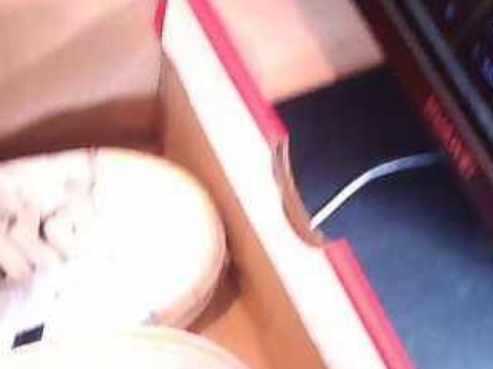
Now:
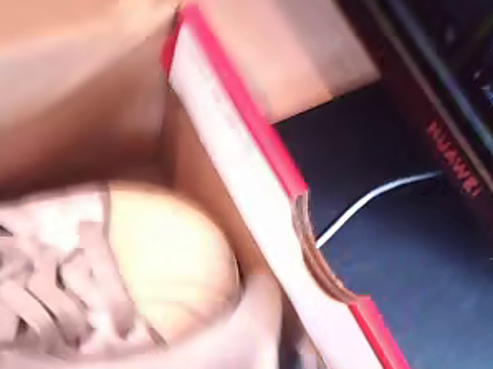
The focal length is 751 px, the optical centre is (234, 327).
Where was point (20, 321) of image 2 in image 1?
out of view
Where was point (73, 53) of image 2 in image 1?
[68, 8]
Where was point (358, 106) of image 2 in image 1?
[361, 90]
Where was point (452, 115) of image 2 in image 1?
[449, 91]
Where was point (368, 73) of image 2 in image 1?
[372, 56]
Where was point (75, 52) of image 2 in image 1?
[70, 7]
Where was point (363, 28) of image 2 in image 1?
[365, 2]
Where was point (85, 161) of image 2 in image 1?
[78, 124]
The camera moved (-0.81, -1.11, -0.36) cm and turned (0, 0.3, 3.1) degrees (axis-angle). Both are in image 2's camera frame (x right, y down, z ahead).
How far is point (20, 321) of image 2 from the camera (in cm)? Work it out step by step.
Same point in image 1: out of view, so can't triangulate
Depth ≈ 25.8 cm
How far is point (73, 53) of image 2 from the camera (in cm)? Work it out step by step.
Same point in image 1: (68, 8)
Lens distortion: small
With the camera's turn undone = (68, 8) rotated by (0, -0.3, -3.1) degrees = (47, 17)
Disparity in y = 17 - 53 = -36 px
Pixels from centre = 17 - 327 = -310 px
Depth = (focal length × move down - pixels from centre × move ahead) / disparity = (751 × (-1.11) - (-310) × (-0.36)) / (-36) = (-833.61 - 111.6) / (-36) = -945.21 / (-36) = 26.3 cm
